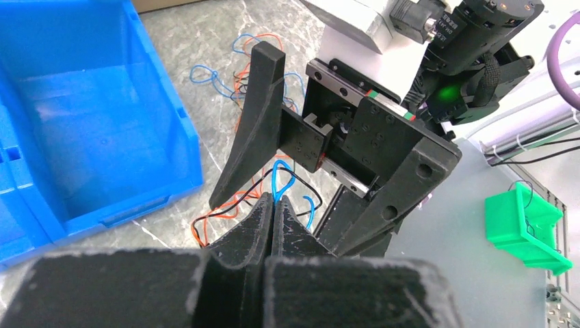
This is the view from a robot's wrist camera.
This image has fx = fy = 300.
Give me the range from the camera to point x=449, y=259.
roughly 54.0 cm

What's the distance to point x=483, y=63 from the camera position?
roughly 21.7 cm

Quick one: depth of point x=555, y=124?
roughly 61.6 cm

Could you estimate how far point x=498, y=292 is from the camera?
roughly 56.0 cm

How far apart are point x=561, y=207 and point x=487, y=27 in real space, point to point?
roughly 89.3 cm

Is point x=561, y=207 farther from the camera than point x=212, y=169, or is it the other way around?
point x=561, y=207

